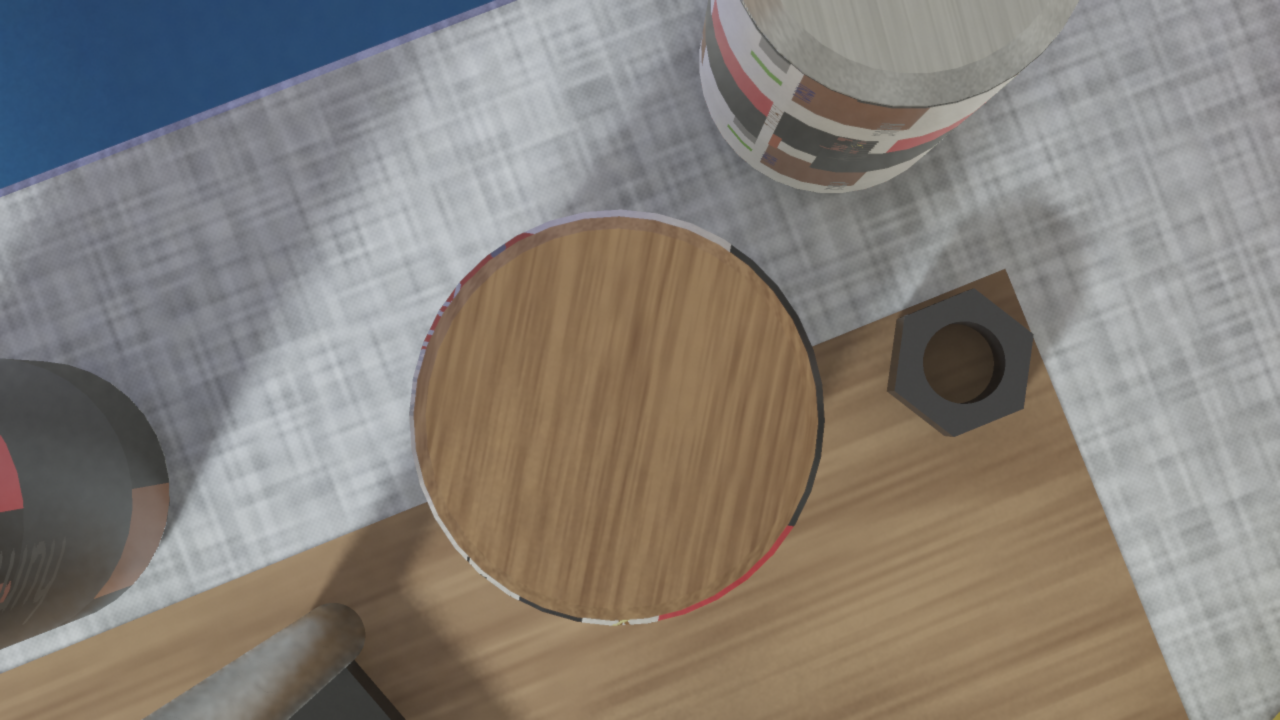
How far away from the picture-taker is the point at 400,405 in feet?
1.408

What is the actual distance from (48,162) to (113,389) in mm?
802

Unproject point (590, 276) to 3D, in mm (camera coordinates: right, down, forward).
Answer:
(-7, -12, 311)

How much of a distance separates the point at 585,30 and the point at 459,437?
5.67 inches

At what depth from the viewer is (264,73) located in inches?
46.51

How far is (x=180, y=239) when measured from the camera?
0.430m

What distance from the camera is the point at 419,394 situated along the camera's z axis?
12.30 inches

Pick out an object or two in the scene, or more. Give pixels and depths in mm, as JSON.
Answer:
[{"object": "jar", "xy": [617, 417], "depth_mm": 311}]

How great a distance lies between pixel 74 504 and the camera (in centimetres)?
35.3

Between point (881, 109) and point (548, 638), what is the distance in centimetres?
16.3

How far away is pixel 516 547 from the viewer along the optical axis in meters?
0.311

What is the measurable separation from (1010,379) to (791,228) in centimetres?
5.4

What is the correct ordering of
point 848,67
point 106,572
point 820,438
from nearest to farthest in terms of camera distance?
point 848,67 → point 820,438 → point 106,572

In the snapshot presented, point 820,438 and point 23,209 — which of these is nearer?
point 820,438

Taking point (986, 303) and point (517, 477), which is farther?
point (986, 303)

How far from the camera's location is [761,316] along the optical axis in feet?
1.022

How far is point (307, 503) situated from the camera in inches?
16.88

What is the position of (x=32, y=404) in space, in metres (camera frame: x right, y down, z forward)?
(-0.101, 0.007, 0.353)
